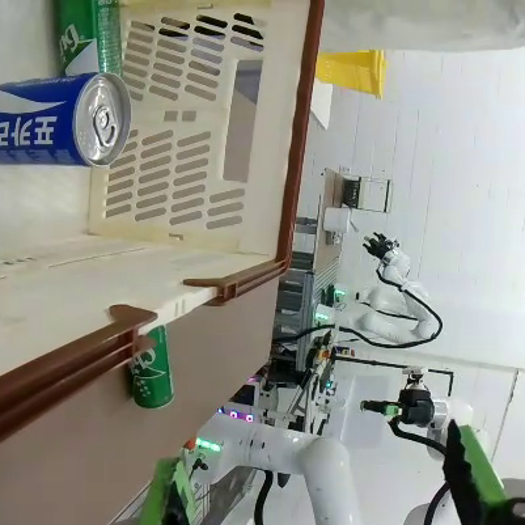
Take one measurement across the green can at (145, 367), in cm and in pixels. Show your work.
True span: about 4.9 cm
Opposite edges: (128, 369), (169, 365)
Apparent span = sqrt((169 - 128)^2 + (369 - 365)^2) = 41 px
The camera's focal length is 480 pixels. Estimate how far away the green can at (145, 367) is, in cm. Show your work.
Depth = focal length * true span / apparent span = 480 * 4.9 / 41 = 57.4 cm
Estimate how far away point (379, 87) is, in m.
1.181
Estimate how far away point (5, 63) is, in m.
0.267
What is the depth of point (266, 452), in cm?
109.4
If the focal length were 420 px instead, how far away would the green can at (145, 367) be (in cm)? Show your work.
Depth = focal length * true span / apparent span = 420 * 4.9 / 41 = 50.2 cm
